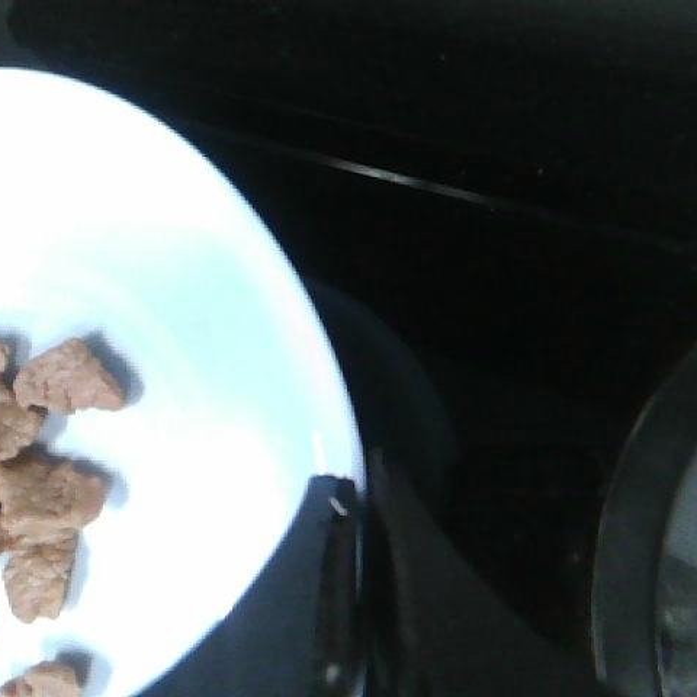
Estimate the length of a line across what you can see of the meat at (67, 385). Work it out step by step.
Physical size ≈ 1.5 cm
Edge pixels: (64, 342), (70, 413)
Size in pixels = √((70 − 64)² + (413 − 342)²) = 71 px
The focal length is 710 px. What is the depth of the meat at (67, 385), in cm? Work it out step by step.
Depth = focal length × physical size / size in pixels = 710 × 1.5 / 71 = 15.0 cm
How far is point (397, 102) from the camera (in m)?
0.196
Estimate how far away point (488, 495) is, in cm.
16.8
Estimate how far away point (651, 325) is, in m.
0.167
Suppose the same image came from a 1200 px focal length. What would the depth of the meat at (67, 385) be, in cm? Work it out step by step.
Depth = focal length × physical size / size in pixels = 1200 × 1.5 / 71 = 25.4 cm
